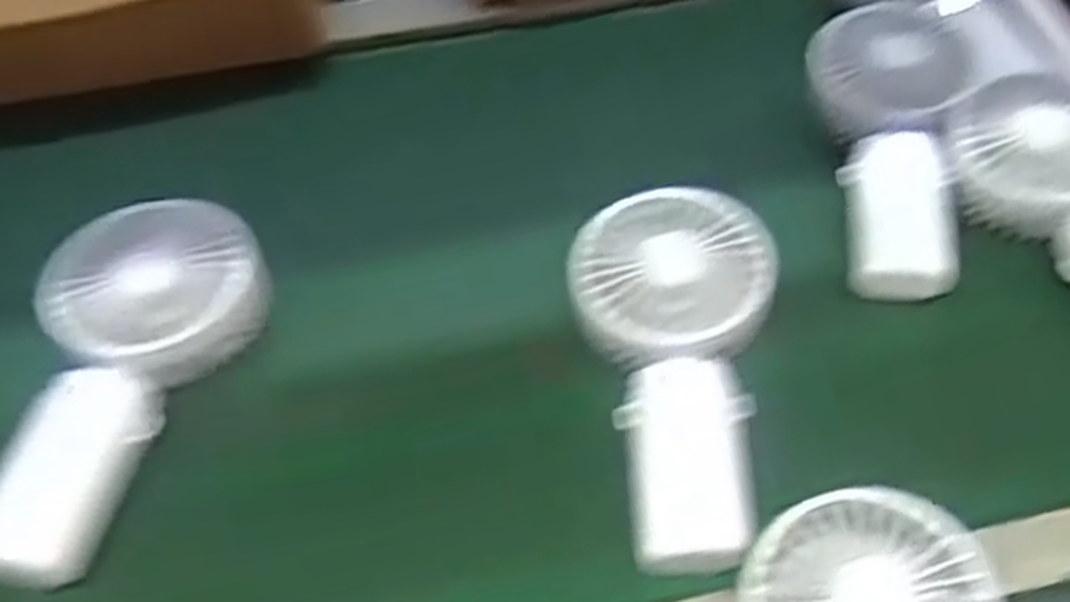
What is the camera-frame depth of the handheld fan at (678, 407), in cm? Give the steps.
Edges: (644, 190), (737, 563)
Actual size across the line of sight ≈ 17.0 cm
Apparent size = sqrt((737 - 644)^2 + (563 - 190)^2) = 384 px
Focal length ≈ 1170 px
Distance from the camera = focal length * actual size / apparent size = 1170 * 17.0 / 384 = 51.8 cm
